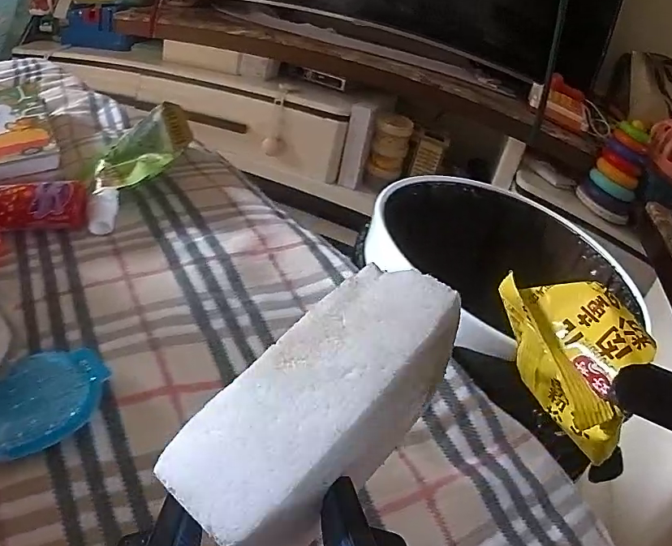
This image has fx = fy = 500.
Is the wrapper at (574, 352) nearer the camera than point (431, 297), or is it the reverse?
point (431, 297)

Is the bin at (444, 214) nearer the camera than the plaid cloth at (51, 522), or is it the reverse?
the plaid cloth

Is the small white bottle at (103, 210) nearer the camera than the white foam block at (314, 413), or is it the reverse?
the white foam block

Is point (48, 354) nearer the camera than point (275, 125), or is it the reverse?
point (48, 354)

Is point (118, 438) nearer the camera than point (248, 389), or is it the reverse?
point (248, 389)

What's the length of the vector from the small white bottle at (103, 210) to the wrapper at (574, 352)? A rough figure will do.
248 mm

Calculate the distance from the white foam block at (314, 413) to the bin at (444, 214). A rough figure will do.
310 mm

